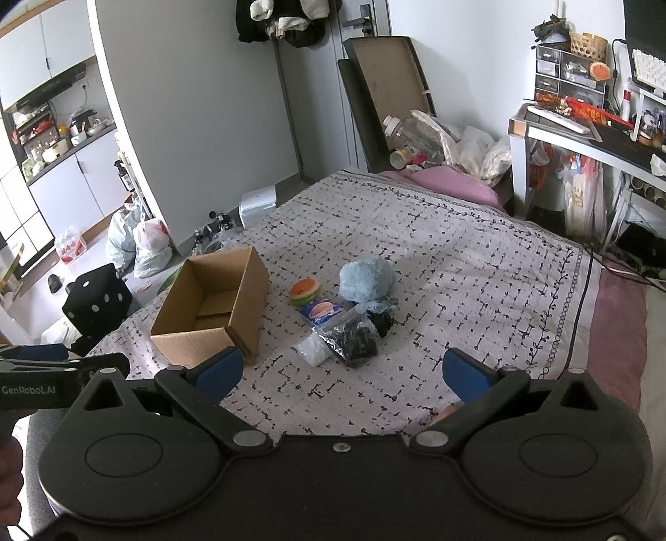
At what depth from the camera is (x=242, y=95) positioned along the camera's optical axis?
1398 mm

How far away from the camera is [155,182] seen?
4.169ft

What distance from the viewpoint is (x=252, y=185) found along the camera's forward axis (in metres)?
1.704

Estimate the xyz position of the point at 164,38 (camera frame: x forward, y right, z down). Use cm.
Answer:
(93.1, -81.2, -108.0)

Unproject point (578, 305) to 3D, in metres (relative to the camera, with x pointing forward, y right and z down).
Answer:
(0.437, 0.425, 0.055)

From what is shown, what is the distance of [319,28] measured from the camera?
3.587 ft

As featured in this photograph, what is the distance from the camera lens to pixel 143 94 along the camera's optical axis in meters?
1.020

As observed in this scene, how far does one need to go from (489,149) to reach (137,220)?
1.685 metres

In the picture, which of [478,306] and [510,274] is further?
[510,274]

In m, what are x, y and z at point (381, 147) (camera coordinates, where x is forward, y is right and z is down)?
(0.942, 0.126, -0.409)

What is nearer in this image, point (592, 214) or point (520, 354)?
point (520, 354)

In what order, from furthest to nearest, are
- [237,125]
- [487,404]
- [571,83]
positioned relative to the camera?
1. [237,125]
2. [571,83]
3. [487,404]

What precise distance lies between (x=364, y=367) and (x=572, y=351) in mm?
324

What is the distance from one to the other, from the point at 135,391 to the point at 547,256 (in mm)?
659

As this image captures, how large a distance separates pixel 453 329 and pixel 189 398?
16.95 inches

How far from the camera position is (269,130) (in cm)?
163.1

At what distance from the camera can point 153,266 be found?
1.429 m

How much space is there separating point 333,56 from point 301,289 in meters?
1.250

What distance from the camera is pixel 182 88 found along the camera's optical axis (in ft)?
3.748

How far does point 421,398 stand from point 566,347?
24.7 cm

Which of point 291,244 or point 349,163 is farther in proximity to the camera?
point 349,163

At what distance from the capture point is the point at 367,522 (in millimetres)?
36

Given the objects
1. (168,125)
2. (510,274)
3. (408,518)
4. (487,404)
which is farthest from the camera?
(168,125)
